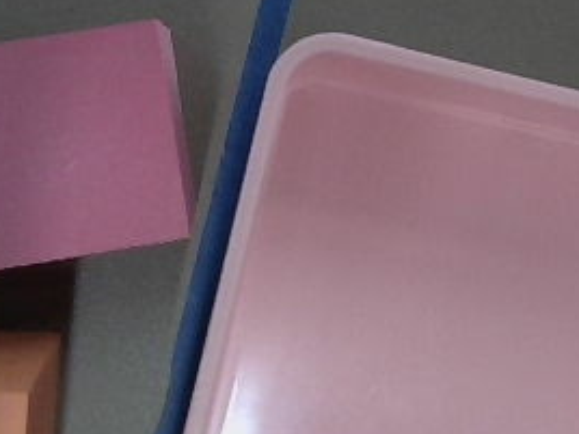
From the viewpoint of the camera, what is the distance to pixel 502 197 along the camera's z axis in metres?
0.33

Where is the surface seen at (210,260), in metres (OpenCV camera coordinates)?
(-0.025, 0.014, 0.326)

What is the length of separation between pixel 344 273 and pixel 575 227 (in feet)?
0.26

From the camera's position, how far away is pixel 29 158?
0.26 metres

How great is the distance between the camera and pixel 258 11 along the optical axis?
0.32 meters

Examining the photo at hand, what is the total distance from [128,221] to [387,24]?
0.11m

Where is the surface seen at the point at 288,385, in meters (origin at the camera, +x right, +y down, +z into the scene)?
(0.000, 0.055, 0.334)

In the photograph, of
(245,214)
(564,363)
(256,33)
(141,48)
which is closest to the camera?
(245,214)

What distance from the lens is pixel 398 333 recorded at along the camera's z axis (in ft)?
1.10

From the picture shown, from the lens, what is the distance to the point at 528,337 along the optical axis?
33.8cm

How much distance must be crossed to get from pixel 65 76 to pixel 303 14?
0.306ft

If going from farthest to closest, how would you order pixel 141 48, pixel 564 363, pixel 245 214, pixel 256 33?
1. pixel 564 363
2. pixel 256 33
3. pixel 141 48
4. pixel 245 214

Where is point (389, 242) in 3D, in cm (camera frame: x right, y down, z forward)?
(3.3, 0.8, 32.9)

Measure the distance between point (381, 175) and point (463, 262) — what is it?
0.132 ft

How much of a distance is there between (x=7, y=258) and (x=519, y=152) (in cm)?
16.6

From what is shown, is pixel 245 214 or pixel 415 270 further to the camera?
pixel 415 270

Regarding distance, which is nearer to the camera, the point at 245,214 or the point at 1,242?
the point at 245,214

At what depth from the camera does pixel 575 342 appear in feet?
1.11

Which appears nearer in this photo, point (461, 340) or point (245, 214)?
point (245, 214)

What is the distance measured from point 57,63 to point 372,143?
113 mm

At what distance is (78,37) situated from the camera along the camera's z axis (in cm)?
25.1

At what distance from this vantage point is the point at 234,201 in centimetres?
32.5

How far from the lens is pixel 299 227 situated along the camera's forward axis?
327 mm
